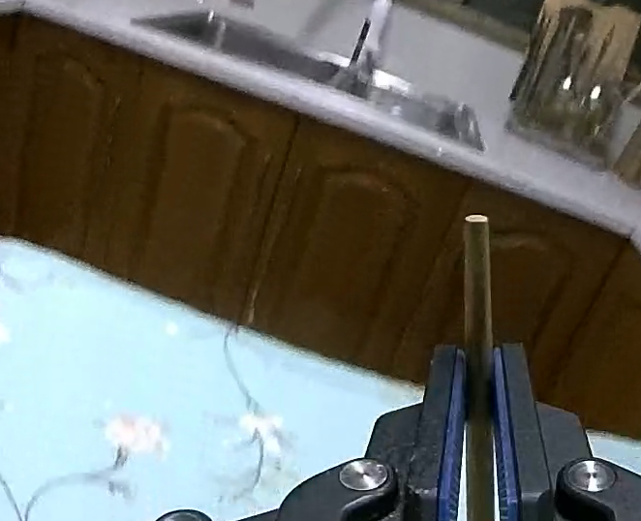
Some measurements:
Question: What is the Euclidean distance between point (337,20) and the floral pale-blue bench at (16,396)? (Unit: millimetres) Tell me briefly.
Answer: ~1423 mm

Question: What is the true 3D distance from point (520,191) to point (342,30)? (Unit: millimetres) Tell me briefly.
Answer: Roughly 753 mm.

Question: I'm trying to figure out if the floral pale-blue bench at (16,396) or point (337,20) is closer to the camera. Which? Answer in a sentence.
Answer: The floral pale-blue bench at (16,396) is closer.

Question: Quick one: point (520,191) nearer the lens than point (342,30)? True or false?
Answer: true

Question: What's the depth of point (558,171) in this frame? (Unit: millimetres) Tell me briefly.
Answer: Looks like 1281 mm.

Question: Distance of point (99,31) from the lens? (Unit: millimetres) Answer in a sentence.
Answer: I'd estimate 1134 mm.

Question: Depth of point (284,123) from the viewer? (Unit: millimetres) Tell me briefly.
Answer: About 1148 mm.

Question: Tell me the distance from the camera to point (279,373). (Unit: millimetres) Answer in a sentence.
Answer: I'd estimate 488 mm.

